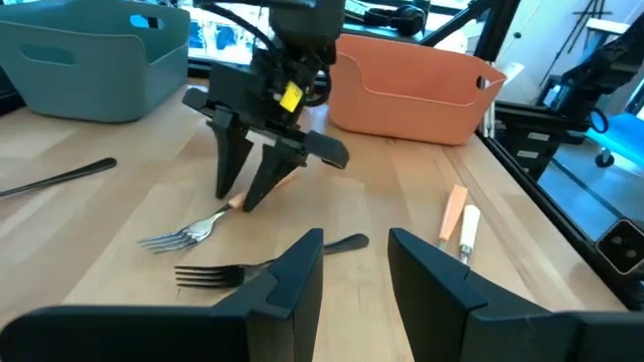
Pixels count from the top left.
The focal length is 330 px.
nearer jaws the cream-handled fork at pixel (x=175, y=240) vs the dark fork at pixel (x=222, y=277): the dark fork
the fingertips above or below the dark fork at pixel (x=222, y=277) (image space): above
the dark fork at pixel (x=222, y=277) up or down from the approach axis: down
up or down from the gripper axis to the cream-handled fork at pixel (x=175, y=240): down
